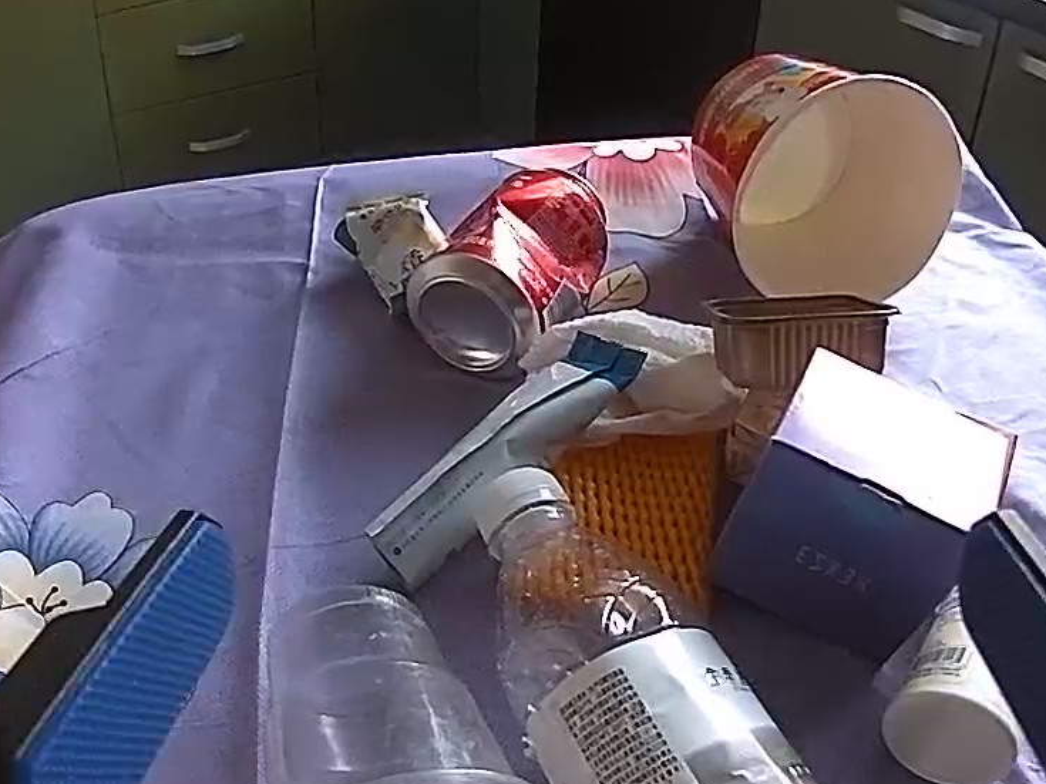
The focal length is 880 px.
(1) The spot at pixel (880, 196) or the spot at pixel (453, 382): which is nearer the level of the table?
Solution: the spot at pixel (453, 382)
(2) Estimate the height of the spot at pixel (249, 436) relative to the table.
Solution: 0.0 cm
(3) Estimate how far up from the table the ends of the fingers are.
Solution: 16.1 cm
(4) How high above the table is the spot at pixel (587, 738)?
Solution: 4.8 cm
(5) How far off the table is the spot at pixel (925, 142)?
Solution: 9.0 cm
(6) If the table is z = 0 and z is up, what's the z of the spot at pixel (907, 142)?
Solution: 8.9 cm
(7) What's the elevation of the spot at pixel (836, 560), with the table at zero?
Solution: 4.3 cm
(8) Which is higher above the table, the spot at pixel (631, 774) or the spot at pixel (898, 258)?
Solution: the spot at pixel (631, 774)
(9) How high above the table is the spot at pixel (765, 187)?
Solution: 6.8 cm
